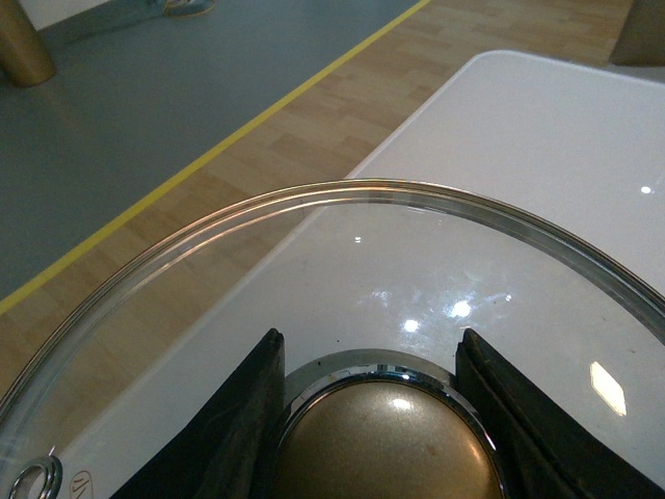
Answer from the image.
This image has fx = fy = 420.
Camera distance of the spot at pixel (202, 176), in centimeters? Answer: 172.1 centimeters
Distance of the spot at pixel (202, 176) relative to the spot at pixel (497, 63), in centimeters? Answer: 139.3 centimeters
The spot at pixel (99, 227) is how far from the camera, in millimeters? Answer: 1471 millimeters
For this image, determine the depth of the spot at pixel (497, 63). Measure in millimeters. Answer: 558 millimeters
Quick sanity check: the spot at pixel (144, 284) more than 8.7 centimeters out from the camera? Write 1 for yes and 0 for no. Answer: 1
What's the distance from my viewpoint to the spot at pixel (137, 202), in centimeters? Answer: 160.0 centimeters
